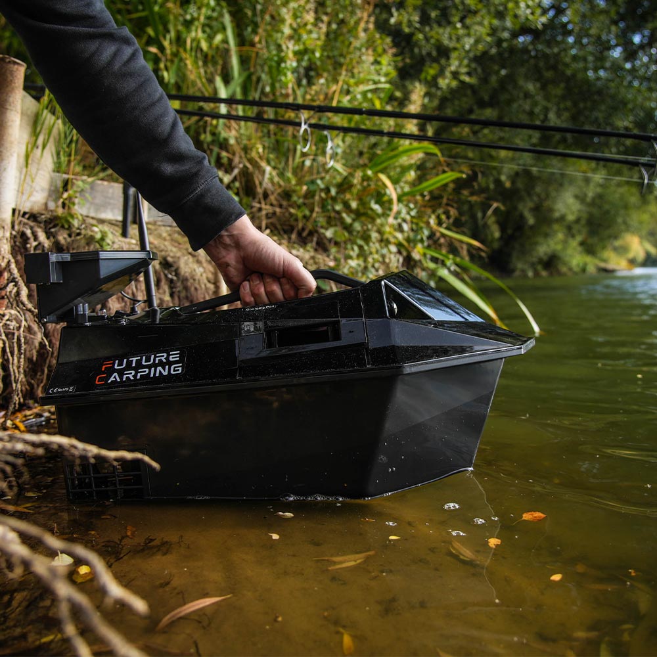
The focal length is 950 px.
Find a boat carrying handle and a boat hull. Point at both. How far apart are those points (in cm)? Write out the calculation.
Boat carrying handle: pixel (236, 294), depth ≈ 120.1 cm
Boat hull: pixel (290, 437), depth ≈ 109.2 cm
Gap in the image plane ≈ 18.4 cm
Depth gap = 120.1 − 109.2 = 10.9 cm
Total distance = √(gap in the image plane² + depth gap²) = √(18.4² + 10.9²) = 21.4 cm
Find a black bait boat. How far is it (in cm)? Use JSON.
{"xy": [266, 384], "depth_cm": 106.5}
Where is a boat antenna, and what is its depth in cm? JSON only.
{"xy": [149, 270], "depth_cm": 131.0}
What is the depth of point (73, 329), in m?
1.15
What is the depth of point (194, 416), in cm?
109.6
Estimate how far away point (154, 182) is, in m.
1.04
